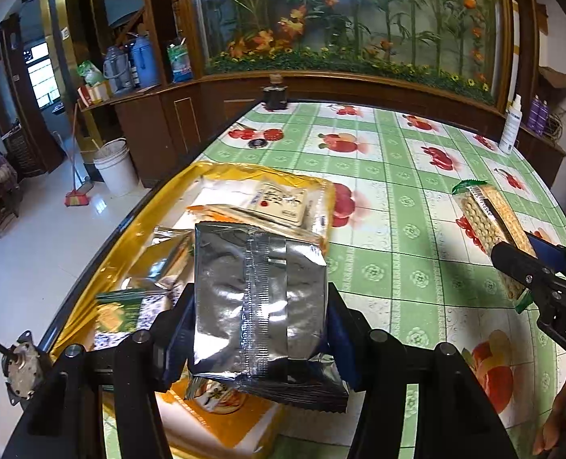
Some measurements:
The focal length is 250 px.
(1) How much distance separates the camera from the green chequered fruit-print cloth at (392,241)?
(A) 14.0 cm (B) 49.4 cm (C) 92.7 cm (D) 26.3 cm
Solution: D
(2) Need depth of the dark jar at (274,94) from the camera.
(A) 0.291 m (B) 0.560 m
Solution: B
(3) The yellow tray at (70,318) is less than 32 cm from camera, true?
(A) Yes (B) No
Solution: A
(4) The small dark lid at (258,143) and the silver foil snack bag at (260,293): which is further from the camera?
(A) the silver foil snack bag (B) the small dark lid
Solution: B
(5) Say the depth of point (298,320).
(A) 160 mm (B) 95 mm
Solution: B
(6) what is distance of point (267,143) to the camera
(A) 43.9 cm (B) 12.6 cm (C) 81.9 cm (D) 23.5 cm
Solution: A
